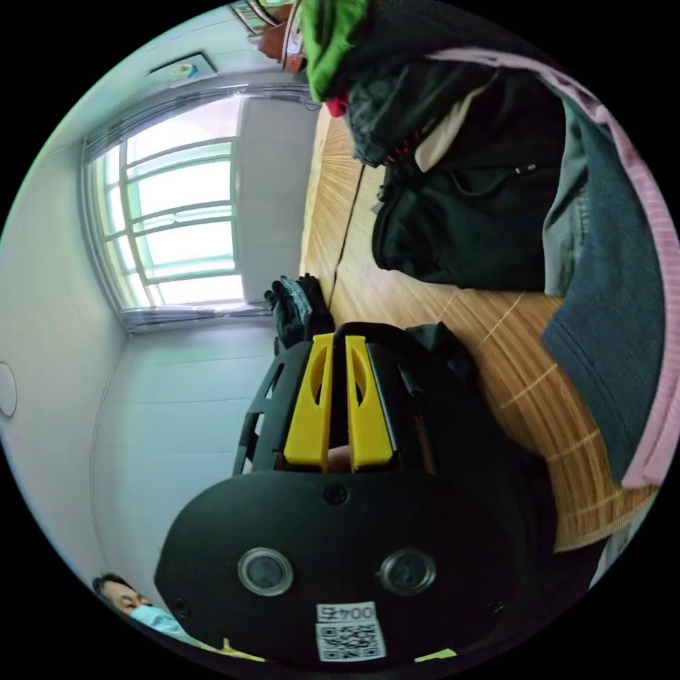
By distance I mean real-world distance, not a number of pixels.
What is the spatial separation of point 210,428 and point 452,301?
2.40 m

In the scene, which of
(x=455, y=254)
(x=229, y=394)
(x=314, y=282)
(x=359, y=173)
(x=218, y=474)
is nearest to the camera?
(x=455, y=254)

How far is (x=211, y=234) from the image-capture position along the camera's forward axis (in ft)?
6.19

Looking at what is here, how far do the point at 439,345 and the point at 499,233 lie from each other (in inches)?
5.65

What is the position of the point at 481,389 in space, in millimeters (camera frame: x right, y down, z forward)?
(165, 50, 198)

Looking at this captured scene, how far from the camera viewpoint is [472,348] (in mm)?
212

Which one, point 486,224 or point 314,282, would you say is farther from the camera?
point 314,282

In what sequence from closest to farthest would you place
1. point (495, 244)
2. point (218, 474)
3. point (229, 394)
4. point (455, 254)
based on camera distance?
point (495, 244) < point (455, 254) < point (218, 474) < point (229, 394)

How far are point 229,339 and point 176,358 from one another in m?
0.84

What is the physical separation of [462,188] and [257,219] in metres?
2.32

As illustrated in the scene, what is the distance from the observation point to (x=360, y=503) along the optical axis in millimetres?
43

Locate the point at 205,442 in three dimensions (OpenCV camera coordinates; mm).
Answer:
(-1455, 1007, 1660)

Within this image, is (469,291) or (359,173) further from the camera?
(359,173)

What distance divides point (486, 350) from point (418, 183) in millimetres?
260

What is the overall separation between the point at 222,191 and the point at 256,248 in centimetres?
79.1

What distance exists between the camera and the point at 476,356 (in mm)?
206

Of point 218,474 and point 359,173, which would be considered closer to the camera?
point 359,173

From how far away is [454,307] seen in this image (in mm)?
235

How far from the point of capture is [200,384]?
80.61 inches

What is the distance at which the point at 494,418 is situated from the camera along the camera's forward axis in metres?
0.18

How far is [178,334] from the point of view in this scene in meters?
2.39

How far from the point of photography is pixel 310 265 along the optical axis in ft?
3.73

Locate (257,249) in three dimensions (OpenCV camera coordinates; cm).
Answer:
(-101.9, -117.1, 209.4)
